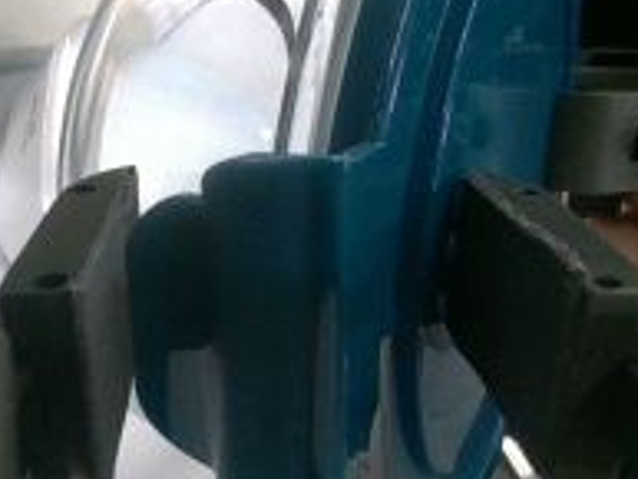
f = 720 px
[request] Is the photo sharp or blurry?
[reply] The photo is rather soft and blurry, with little fine detail.
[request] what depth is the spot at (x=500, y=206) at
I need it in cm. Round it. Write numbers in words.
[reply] Ten centimetres
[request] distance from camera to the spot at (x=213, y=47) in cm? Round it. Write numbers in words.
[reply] Thirteen centimetres
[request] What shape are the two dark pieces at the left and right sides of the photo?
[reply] They are blocky, with flat faces and straight edges.
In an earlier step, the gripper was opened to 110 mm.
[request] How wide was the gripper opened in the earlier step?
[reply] The gripper was opened to 110 mm.
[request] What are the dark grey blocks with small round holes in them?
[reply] They look like the jaws of the gripper.
